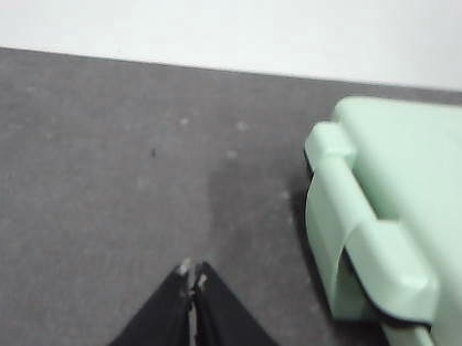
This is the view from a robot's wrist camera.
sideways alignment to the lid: right 12.6 cm
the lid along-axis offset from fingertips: 14.9 cm
